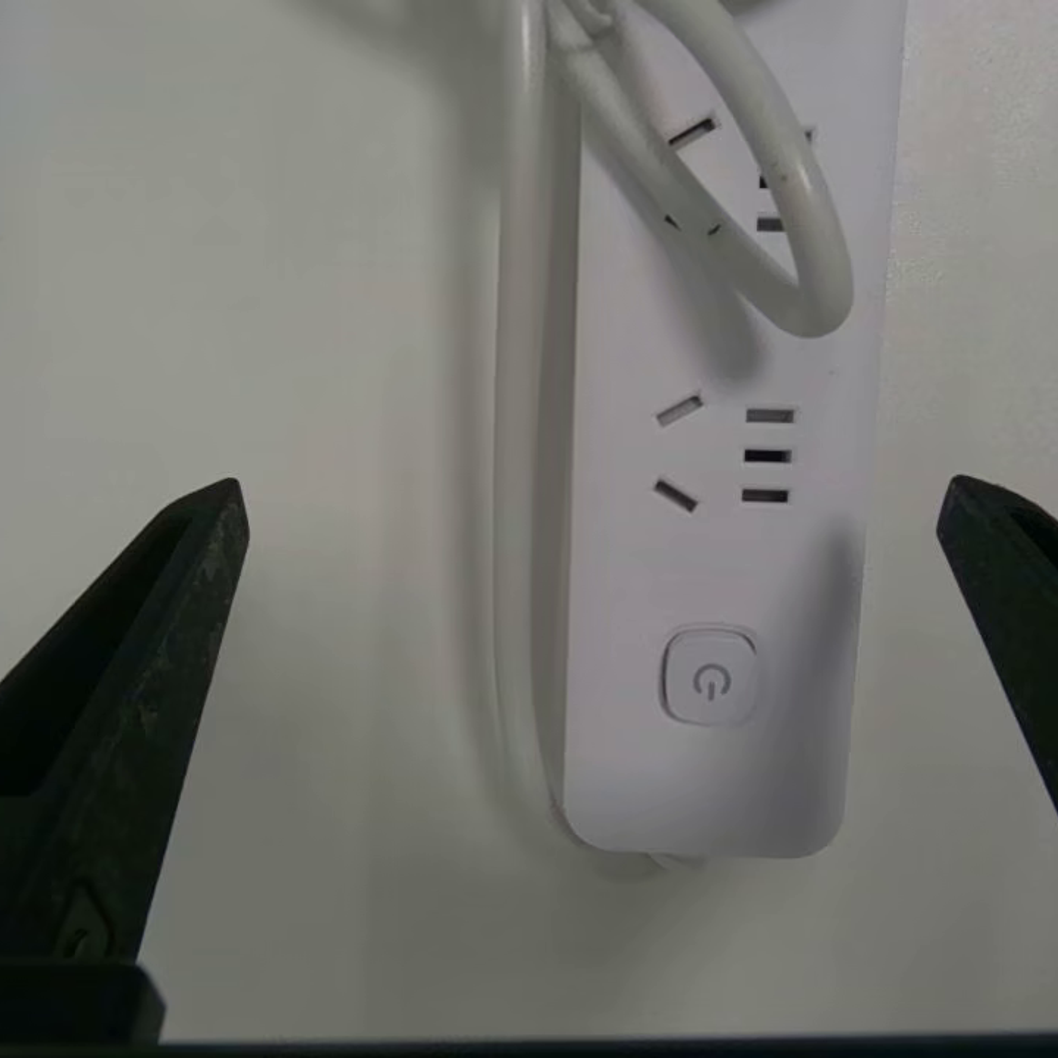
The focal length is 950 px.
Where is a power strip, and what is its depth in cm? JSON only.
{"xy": [720, 406], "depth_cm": 15.1}
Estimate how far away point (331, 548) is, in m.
0.195
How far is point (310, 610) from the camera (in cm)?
19.8
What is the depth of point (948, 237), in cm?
17.4
